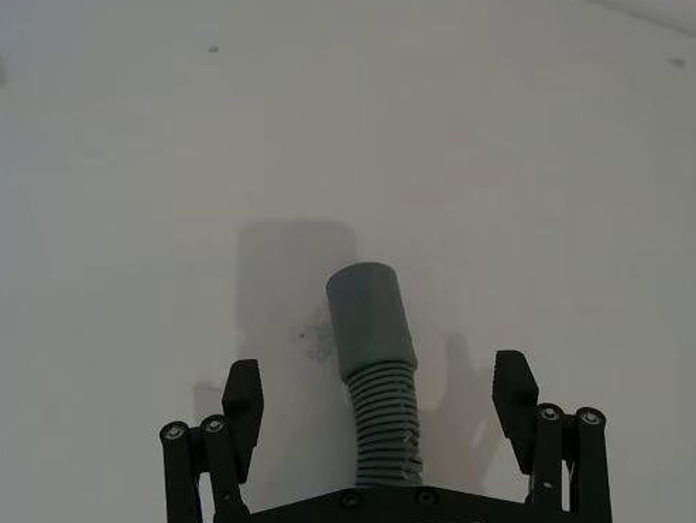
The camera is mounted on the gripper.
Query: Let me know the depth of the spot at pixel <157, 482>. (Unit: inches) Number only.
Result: 7.1
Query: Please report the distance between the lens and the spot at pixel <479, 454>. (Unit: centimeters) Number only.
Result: 20.2
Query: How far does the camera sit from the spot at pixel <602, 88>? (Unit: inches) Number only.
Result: 11.7
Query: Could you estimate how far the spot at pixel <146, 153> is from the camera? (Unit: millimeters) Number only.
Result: 246
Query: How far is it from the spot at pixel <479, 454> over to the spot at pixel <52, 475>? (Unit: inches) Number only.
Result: 5.7
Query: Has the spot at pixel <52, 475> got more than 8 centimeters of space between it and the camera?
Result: Yes.
